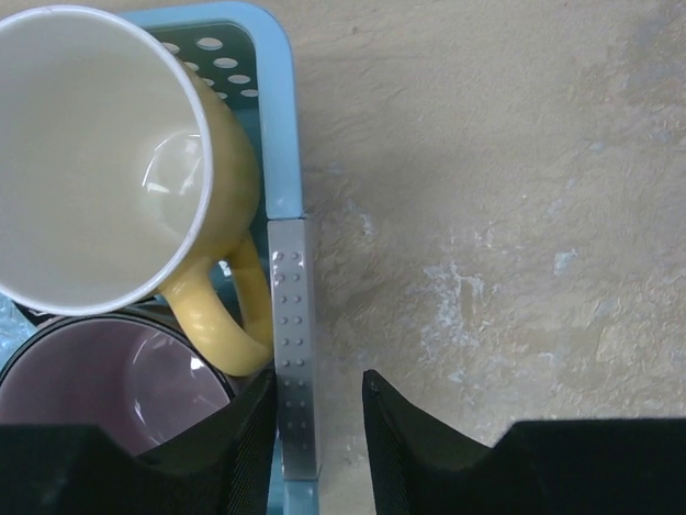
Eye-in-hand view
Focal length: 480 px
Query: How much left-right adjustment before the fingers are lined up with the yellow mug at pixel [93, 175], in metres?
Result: left: 0.08 metres
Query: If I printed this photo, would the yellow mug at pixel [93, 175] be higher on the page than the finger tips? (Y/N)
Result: Y
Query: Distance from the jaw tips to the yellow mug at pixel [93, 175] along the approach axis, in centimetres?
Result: 6 centimetres
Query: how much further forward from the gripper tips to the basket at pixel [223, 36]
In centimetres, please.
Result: 7 centimetres
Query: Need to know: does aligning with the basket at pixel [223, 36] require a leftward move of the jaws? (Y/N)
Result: Y
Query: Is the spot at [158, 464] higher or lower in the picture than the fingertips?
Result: lower
